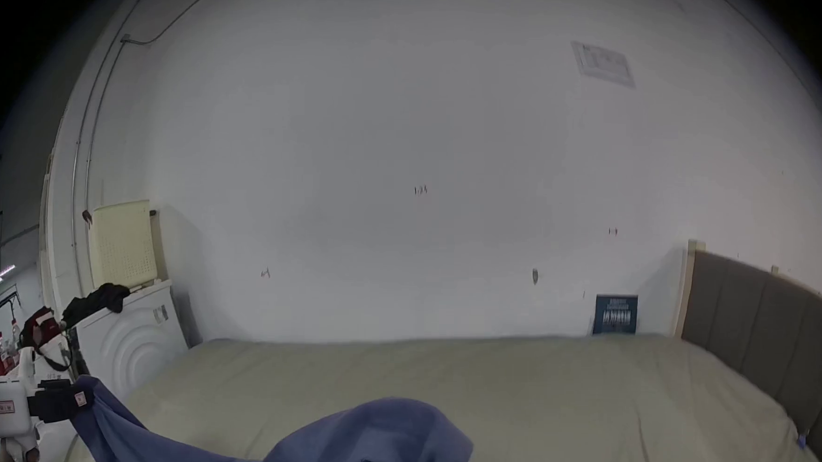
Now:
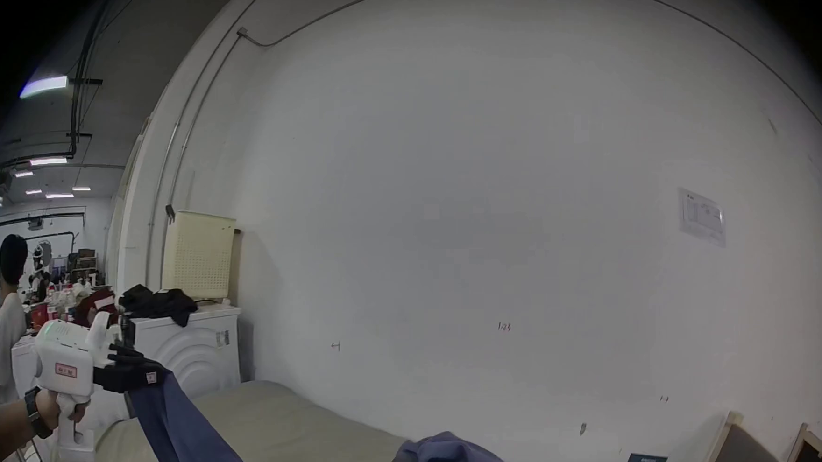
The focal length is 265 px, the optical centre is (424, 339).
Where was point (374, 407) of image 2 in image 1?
[317, 320]
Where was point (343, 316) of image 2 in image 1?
[264, 240]
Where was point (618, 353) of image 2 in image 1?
[546, 189]
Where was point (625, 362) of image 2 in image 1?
[556, 198]
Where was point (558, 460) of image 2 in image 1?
[519, 318]
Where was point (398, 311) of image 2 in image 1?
[313, 212]
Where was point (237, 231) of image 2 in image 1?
[152, 212]
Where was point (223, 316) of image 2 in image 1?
[156, 292]
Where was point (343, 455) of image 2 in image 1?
[291, 368]
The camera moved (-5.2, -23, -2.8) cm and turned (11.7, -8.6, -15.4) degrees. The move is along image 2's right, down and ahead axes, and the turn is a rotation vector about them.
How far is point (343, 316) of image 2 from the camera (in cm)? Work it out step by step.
Same point in image 1: (264, 240)
Lens distortion: too large to triangulate
Estimated depth: about 102.8 cm
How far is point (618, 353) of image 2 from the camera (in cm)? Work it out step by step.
Same point in image 1: (546, 189)
Lens distortion: too large to triangulate
Estimated depth: about 68.7 cm
